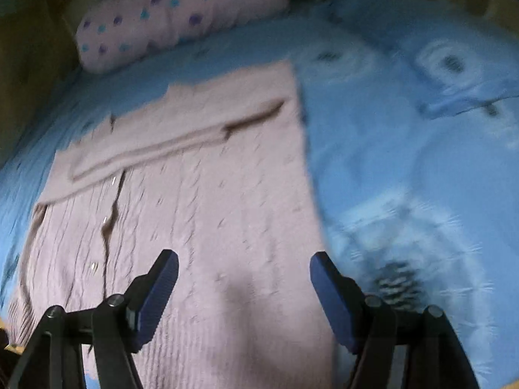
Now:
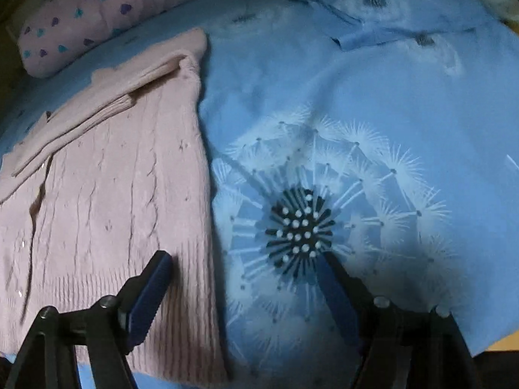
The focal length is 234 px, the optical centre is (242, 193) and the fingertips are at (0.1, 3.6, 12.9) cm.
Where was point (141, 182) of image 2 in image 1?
[254, 237]
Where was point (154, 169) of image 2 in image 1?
[269, 228]
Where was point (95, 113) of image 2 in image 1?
[180, 138]
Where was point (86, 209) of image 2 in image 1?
[184, 252]
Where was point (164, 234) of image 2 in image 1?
[288, 295]
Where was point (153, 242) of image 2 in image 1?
[275, 302]
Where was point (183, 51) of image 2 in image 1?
[286, 95]
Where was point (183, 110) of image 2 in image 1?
[295, 166]
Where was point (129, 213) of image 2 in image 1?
[243, 268]
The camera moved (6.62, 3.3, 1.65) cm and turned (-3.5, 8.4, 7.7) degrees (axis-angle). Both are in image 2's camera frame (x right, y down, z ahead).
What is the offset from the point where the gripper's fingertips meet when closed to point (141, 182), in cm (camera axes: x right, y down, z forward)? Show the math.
In image 1: (254, 237)
Lens distortion: too large to triangulate
Depth by eye ≈ 17.3 cm
Right of the camera ≈ -8.1 cm
Down from the camera ≈ -0.9 cm
From the fingertips = (right, down, depth) - fingertips = (-8.1, -0.9, 17.3) - (0.1, 3.6, 12.9) = (-8.2, -4.5, 4.4) cm
Between the fingers? no
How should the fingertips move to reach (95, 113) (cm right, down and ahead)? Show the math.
In image 1: (180, 138)
Lens distortion: too large to triangulate
Depth by eye ≈ 24.8 cm
Right of the camera ≈ -19.3 cm
Down from the camera ≈ -10.5 cm
From the fingertips = (right, down, depth) - fingertips = (-19.3, -10.5, 24.8) - (0.1, 3.6, 12.9) = (-19.4, -14.1, 11.9) cm
Between the fingers? no
